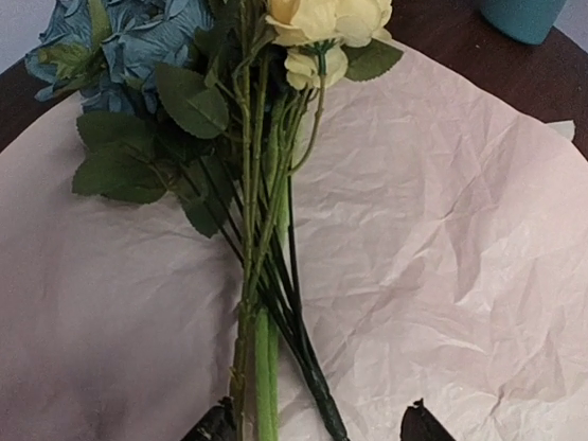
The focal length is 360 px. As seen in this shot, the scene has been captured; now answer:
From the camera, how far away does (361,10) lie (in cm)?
14.4

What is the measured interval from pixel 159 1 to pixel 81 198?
0.137 metres

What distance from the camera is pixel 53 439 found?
132 mm

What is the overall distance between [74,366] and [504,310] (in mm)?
249

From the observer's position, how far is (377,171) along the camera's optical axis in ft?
0.749

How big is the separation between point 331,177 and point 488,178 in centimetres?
11.4

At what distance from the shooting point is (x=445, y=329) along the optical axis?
7.09 inches

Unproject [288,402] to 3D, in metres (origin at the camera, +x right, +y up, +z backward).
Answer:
(-0.003, -0.089, -0.160)

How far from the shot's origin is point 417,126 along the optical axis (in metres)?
0.250

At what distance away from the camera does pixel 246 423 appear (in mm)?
152

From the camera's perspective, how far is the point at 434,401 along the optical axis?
0.160 m

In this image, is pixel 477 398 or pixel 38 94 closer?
pixel 477 398

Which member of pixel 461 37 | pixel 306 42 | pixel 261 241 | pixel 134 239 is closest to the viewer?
pixel 306 42

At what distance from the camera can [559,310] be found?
7.30 inches

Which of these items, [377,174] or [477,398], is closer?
[477,398]

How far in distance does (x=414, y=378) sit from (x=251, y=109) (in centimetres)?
16.2

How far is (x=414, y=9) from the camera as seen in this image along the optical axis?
0.342 meters

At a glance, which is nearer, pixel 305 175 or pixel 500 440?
pixel 500 440

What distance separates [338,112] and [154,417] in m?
0.226

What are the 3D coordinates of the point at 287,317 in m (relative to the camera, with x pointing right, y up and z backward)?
(-0.003, -0.046, -0.164)

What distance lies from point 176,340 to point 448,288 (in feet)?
0.506

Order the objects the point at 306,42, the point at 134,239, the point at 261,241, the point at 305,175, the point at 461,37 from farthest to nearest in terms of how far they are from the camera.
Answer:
the point at 461,37, the point at 305,175, the point at 134,239, the point at 261,241, the point at 306,42

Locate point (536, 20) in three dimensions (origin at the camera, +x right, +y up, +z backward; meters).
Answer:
(0.278, 0.241, -0.305)
